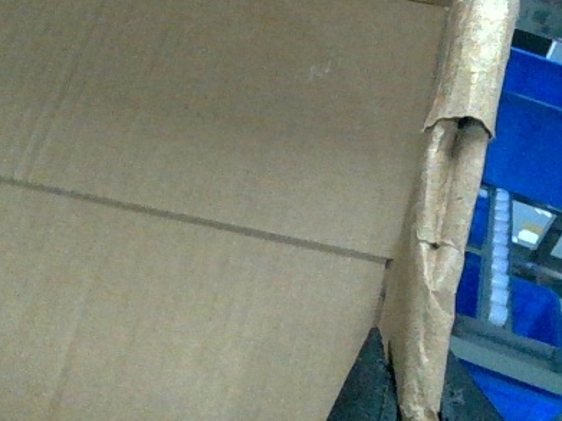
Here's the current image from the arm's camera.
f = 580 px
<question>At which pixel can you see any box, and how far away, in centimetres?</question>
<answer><138, 217>, 28.8 cm</answer>
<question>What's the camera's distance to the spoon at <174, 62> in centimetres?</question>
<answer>I don't see the spoon anywhere in the frame.</answer>
